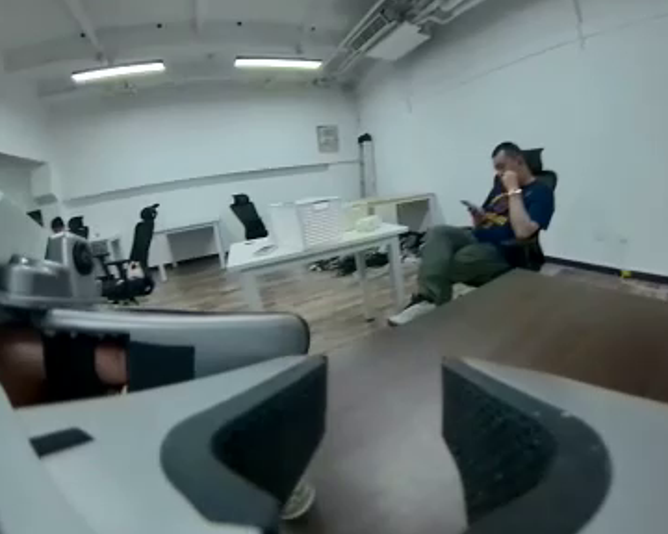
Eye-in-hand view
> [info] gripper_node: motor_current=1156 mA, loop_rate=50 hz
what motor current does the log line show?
the log line shows a motor current of 1156 mA.
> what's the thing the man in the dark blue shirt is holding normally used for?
it looks like a phone, which is normally used for calls, messages and browsing.
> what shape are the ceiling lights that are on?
they're long, thin strips.
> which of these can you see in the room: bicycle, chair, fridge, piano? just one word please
chair
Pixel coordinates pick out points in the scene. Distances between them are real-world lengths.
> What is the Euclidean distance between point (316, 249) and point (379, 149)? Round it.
13 feet
